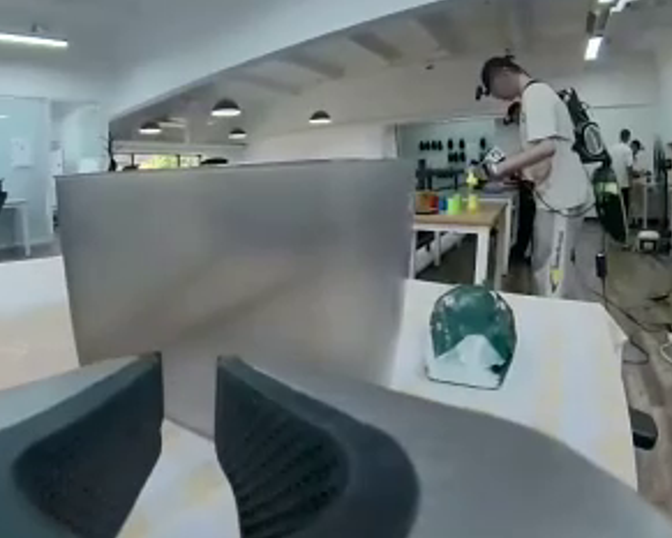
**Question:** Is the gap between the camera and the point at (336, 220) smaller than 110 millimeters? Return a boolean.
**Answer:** false

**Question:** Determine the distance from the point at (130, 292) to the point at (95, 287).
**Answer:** about 57 millimeters

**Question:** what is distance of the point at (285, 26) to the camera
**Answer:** about 2937 millimeters

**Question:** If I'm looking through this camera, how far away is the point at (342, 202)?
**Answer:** about 221 millimeters

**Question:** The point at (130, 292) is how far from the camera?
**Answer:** about 284 millimeters

